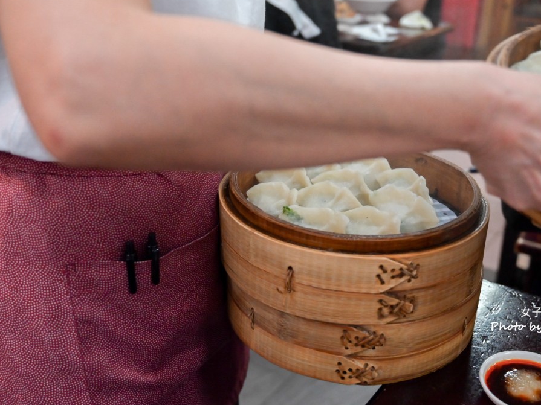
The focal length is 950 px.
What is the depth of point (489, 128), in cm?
65.8
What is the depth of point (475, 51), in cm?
368.8
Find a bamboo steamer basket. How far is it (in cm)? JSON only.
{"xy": [356, 285], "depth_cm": 81.9}
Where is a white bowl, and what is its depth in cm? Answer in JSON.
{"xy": [369, 0], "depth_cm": 253.6}
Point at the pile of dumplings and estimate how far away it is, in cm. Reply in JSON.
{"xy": [350, 198], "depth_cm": 93.7}
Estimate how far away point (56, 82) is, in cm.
60.2
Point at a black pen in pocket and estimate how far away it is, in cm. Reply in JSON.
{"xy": [130, 265], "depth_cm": 87.3}
